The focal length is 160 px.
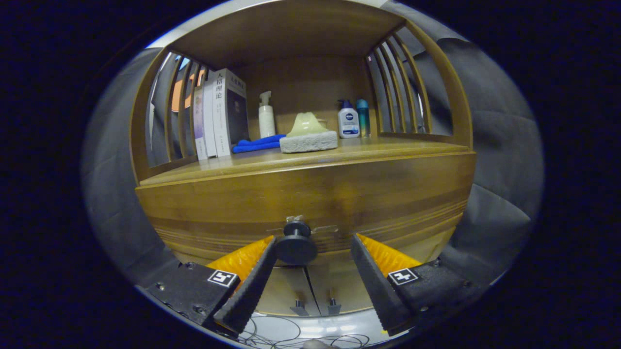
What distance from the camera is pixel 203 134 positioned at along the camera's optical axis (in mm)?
295

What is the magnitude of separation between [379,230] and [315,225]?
71 mm

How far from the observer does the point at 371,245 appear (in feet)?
0.380

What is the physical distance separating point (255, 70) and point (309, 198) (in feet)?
1.765

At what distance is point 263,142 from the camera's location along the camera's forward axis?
1.074 ft

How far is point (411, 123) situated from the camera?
285 mm

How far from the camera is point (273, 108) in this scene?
0.431 metres

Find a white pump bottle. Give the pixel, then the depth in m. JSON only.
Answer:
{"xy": [266, 116], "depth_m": 0.397}

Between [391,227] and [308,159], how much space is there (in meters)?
0.124

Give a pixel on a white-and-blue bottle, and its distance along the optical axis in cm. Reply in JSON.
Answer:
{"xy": [348, 120], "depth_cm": 42.0}

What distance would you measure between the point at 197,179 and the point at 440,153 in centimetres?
27.5

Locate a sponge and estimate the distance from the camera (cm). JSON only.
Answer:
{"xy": [309, 135], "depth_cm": 17.2}

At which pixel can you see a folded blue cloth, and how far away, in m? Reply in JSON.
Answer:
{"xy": [257, 142], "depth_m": 0.326}

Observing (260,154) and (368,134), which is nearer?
(260,154)

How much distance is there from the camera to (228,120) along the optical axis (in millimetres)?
306

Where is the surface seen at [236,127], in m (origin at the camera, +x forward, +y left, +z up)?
(0.357, 0.206, 0.150)

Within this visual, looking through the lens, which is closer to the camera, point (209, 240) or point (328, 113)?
point (209, 240)

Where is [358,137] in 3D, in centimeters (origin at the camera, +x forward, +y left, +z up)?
(42.7, -12.6, 13.0)

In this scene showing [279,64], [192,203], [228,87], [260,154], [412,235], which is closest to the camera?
[192,203]

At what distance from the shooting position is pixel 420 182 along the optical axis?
5.53 inches

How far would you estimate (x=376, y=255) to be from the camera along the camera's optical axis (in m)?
0.099
